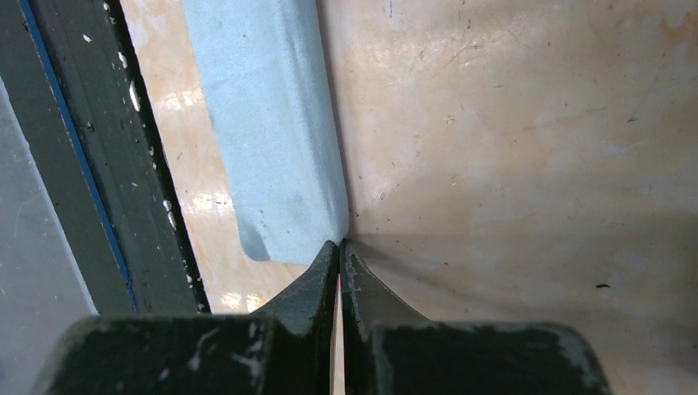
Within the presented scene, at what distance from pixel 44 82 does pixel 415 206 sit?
0.727 feet

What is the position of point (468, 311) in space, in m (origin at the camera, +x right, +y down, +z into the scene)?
(0.046, 0.043, 0.136)

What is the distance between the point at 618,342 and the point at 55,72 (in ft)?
0.97

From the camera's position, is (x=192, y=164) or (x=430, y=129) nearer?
(x=430, y=129)

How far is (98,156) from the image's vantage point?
21.1 centimetres

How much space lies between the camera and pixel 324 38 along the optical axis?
127mm

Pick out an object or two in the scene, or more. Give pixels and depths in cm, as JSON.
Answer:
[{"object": "cloth", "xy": [263, 123], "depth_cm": 14.8}]

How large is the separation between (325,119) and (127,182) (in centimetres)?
14.2

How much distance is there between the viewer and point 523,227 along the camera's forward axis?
0.12 meters

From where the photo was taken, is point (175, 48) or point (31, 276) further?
point (31, 276)

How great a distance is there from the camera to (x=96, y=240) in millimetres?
234

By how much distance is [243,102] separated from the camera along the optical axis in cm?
15.0

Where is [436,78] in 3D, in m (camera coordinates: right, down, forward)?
(0.028, -0.039, 0.114)

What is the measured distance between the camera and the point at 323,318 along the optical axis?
0.07m

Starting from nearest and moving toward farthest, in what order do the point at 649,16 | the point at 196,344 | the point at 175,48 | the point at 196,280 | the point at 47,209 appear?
1. the point at 196,344
2. the point at 649,16
3. the point at 175,48
4. the point at 196,280
5. the point at 47,209

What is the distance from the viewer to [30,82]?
0.21 m

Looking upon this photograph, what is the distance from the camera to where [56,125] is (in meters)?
0.21

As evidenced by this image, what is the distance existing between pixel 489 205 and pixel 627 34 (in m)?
0.06
